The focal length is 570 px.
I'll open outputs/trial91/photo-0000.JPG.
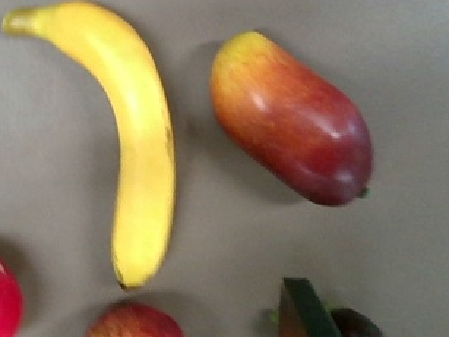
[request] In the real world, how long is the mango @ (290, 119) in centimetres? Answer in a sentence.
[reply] In the real world, the longest dimension of the mango @ (290, 119) is about 11.7 cm.
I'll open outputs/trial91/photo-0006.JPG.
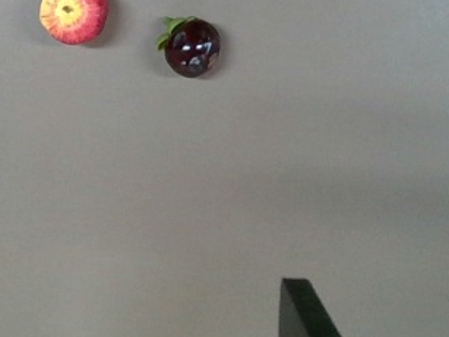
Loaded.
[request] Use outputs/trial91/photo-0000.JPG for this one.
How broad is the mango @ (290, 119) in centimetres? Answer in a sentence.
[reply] From the image, the width of the mango @ (290, 119) is estimated at 6.2 cm.
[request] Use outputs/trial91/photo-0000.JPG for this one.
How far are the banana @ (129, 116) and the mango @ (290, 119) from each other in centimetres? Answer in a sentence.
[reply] Measured point to point, the banana @ (129, 116) and the mango @ (290, 119) are 9.3 cm apart.
